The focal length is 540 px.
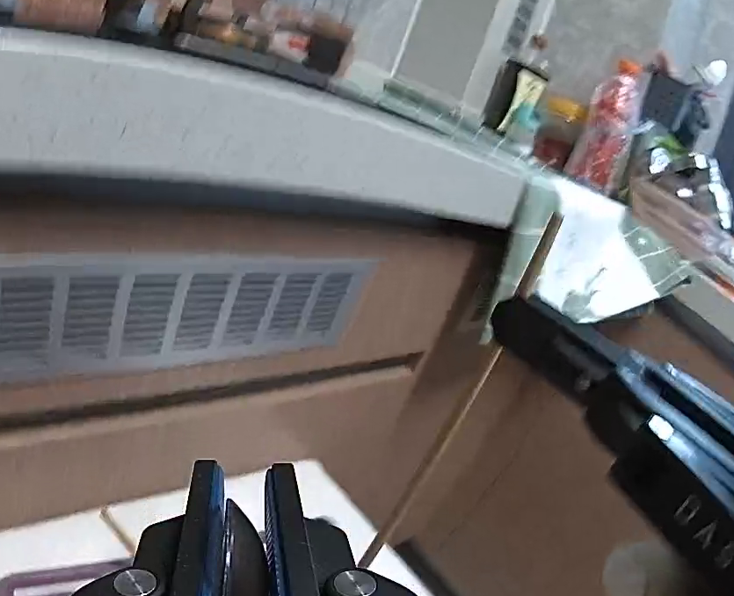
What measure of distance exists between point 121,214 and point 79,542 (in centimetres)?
24.7

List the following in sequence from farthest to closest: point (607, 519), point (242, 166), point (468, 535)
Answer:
1. point (468, 535)
2. point (607, 519)
3. point (242, 166)

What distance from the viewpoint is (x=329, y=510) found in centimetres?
47.4

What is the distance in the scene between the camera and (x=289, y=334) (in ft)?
1.307

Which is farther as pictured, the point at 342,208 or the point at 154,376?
the point at 342,208

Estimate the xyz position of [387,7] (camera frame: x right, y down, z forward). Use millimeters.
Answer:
(70, -593, 1004)

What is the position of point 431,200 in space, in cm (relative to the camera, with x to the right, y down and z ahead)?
(4.8, -7.0, 38.8)

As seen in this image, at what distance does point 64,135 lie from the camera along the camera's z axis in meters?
0.185

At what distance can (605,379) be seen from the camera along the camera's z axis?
5.63 inches

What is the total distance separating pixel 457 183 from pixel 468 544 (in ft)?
2.782

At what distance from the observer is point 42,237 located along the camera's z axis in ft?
0.735

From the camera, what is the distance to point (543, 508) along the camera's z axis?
0.900 metres

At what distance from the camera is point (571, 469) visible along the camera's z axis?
0.867 m

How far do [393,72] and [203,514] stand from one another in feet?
3.776

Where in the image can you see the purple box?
(41, 590)

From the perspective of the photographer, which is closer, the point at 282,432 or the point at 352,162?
the point at 352,162

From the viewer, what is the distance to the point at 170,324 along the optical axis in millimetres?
312

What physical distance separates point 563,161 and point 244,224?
0.850m
